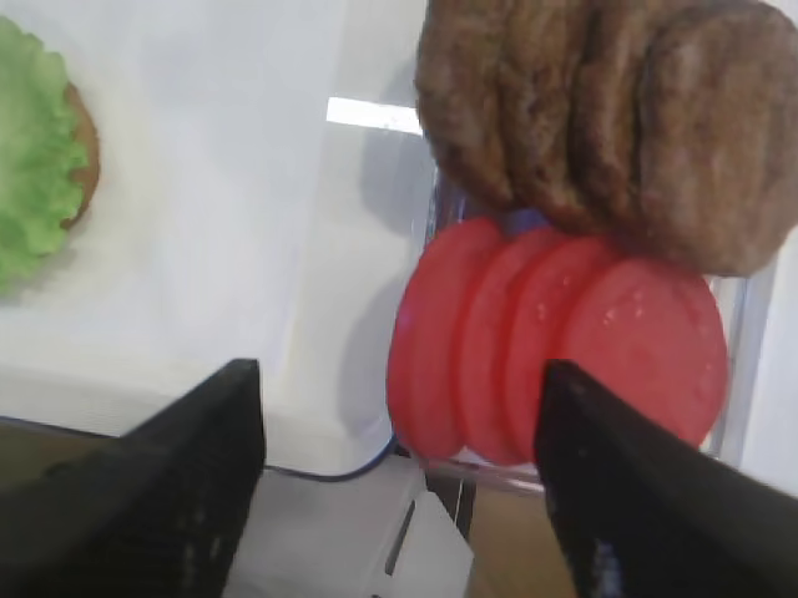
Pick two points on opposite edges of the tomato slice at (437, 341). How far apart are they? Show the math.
True size ≈ 7.0 cm
Edges: (416, 451), (460, 223)
Size in pixels = √((460 - 416)² + (451 - 223)²) = 232 px
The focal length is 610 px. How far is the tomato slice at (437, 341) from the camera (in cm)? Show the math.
Distance from the camera = focal length · true size / size in pixels = 610 · 7.0 / 232 = 18.4 cm
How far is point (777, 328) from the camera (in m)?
0.233
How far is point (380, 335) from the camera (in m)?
0.246
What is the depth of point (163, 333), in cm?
25.3
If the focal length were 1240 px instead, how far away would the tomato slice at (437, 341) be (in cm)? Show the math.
Distance from the camera = focal length · true size / size in pixels = 1240 · 7.0 / 232 = 37.4 cm
